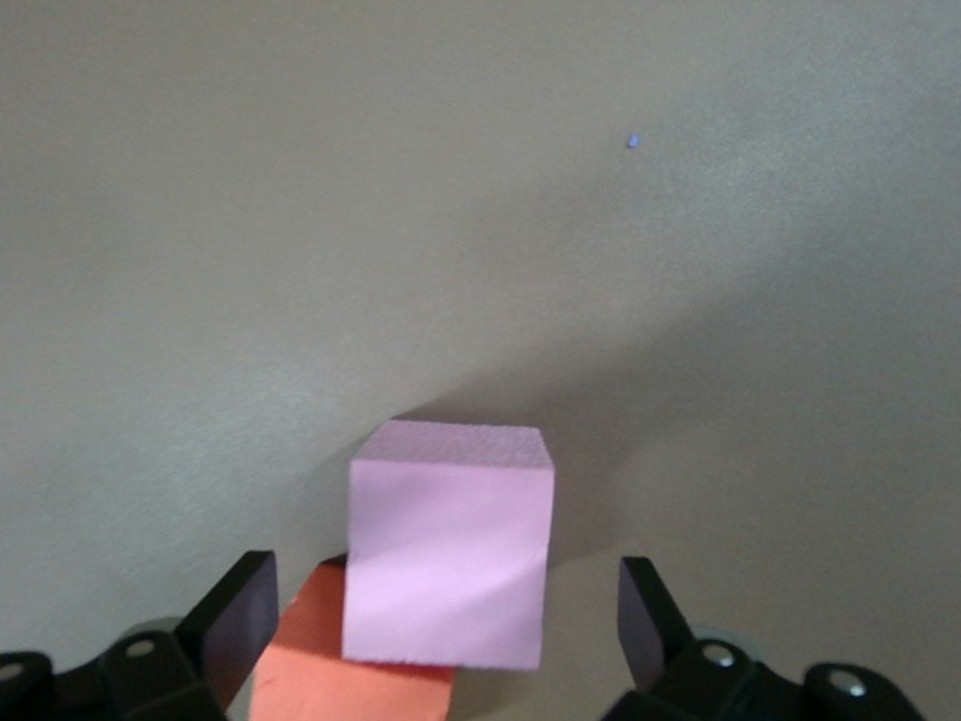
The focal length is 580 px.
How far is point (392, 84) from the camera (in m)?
0.217
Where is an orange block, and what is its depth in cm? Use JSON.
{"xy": [305, 682], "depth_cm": 17.6}
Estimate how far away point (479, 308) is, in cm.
22.3
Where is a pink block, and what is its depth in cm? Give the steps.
Position in the image: (452, 502)
Opposite edges: (348, 539), (547, 549)
Size in the image = √((547 - 348)² + (549 - 539)²) = 199 px
True size ≈ 5.9 cm
Depth = focal length · true size / size in the image = 580 · 5.9 / 199 = 17.2 cm
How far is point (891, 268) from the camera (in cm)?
22.0
